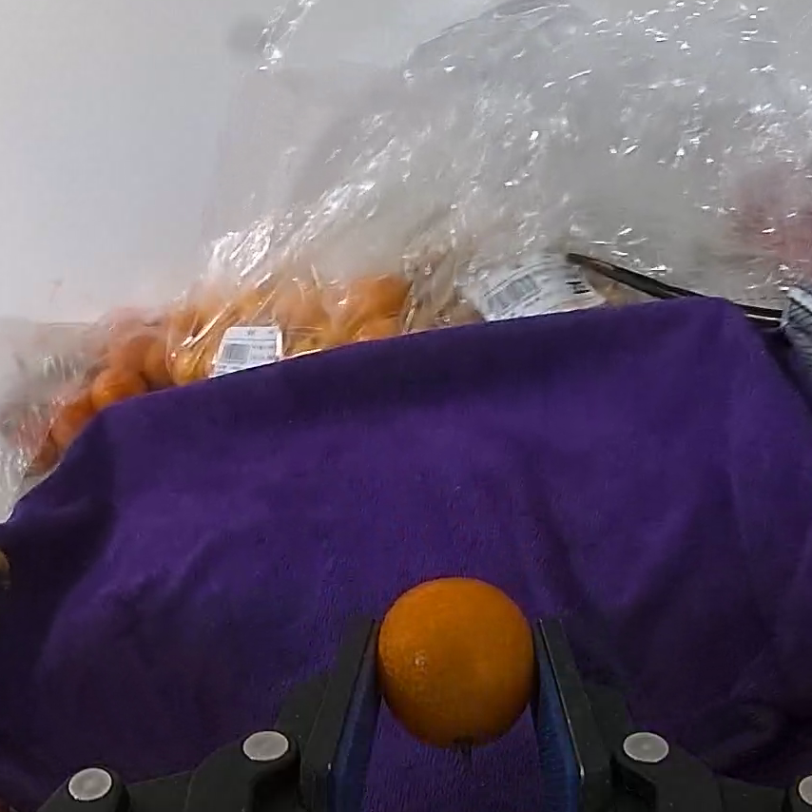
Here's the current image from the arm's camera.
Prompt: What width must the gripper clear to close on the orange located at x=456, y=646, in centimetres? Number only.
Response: 3.0

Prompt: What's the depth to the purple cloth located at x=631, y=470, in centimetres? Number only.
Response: 19.6

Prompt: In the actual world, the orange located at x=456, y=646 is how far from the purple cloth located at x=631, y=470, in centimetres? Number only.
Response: 11.3

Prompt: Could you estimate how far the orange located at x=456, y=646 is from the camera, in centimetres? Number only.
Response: 10.7

